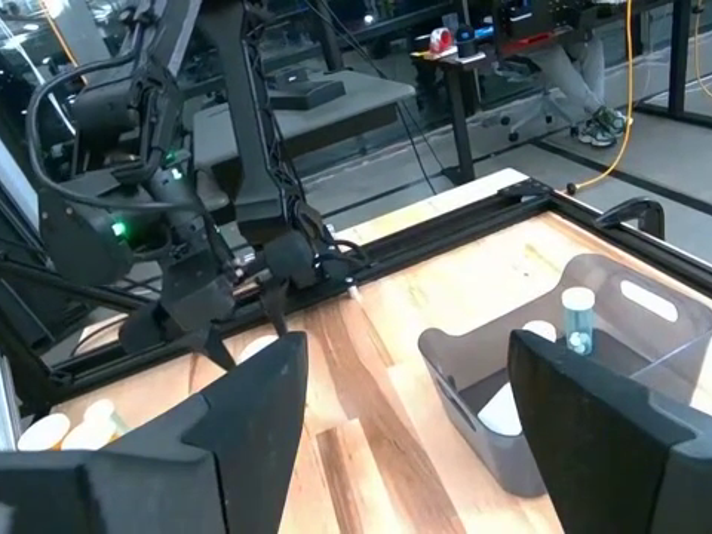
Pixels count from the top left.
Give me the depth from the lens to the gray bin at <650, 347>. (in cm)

It's roughly 41 cm from the lens.

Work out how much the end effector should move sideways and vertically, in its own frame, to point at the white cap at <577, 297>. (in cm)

Move the gripper 17 cm to the right and 12 cm down.

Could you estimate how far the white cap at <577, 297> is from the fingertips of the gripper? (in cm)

My estimate: 36 cm.

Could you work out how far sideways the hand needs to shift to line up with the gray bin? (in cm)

Best guess: 23 cm to the right.

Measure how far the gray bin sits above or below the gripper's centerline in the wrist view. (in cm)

Target offset 15 cm down.

